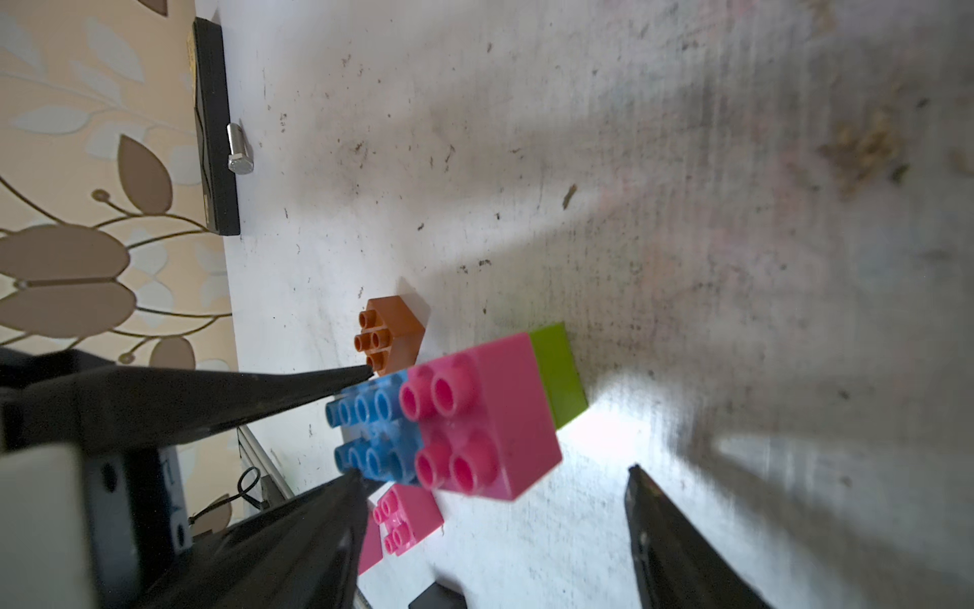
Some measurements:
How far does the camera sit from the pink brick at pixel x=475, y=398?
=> 8.1 cm
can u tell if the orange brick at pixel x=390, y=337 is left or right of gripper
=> left
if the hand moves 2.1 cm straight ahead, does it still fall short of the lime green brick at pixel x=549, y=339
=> yes
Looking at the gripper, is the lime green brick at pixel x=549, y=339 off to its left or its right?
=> right
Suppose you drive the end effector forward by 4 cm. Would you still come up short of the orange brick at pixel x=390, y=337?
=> yes
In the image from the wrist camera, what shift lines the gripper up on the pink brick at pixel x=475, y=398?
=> left by 0.6 cm and up by 3.2 cm
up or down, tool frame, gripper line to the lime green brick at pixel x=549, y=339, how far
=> up by 2.3 cm
